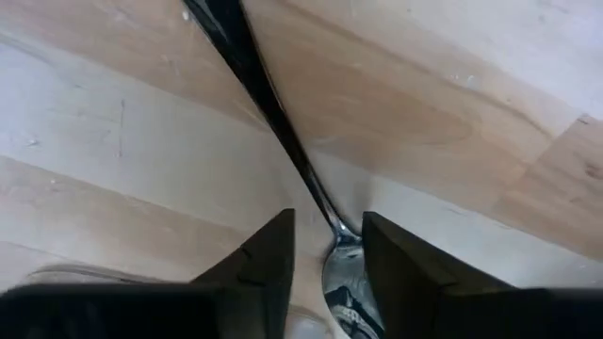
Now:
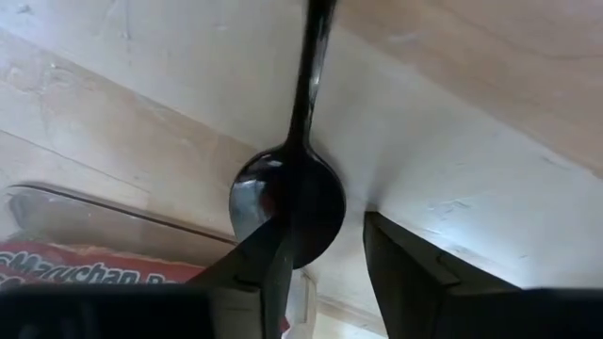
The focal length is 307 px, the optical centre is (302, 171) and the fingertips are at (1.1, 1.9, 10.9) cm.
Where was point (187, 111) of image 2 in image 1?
[170, 205]
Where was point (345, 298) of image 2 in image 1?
out of view
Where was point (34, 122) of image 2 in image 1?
[29, 227]
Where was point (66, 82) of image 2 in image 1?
[63, 192]
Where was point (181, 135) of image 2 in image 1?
[164, 224]
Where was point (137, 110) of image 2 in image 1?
[124, 208]
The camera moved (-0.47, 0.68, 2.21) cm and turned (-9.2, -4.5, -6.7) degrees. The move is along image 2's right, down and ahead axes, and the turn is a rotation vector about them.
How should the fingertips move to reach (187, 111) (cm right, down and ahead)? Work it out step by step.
Same point in image 1: (170, 205)
Lens distortion: small
Without the rotation = (170, 205) rotated by (9.2, 4.5, 6.7) degrees = (198, 142)
Disparity in y = 142 - 111 = 31 px
Pixels from centre = 142 - 171 = -29 px
Depth = (focal length * move down - pixels from centre * move ahead) / disparity = (307 * 0.68 - (-29) * 2.21) / 31 = (208.76 - (-64.09)) / 31 = 272.85 / 31 = 8.8 cm
Right of the camera = (x - centre x) * depth / focal length = (187 - 302) * 8.8 / 307 = -3.3 cm
Down from the camera = (y - centre y) * depth / focal length = (111 - 171) * 8.8 / 307 = -1.7 cm
From the fingertips = (right, down, depth) - fingertips = (-3.3, -1.7, 8.8) - (1.1, 1.9, 10.9) = (-4.4, -3.6, -2.1) cm
If I closed now, would that point be between the fingertips? no
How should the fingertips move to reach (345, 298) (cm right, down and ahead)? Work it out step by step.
Same point in image 1: out of view, so can't triangulate
Depth ~ 14.9 cm
Right of the camera = (x - centre x) * depth / focal length = (345 - 302) * 14.9 / 307 = 2.1 cm
Down from the camera = (y - centre y) * depth / focal length = (298 - 171) * 14.9 / 307 = 6.2 cm
From the fingertips = (right, down, depth) - fingertips = (2.1, 6.2, 14.9) - (1.1, 1.9, 10.9) = (1.0, 4.3, 4.0) cm
If I closed now, would that point be between the fingertips? no
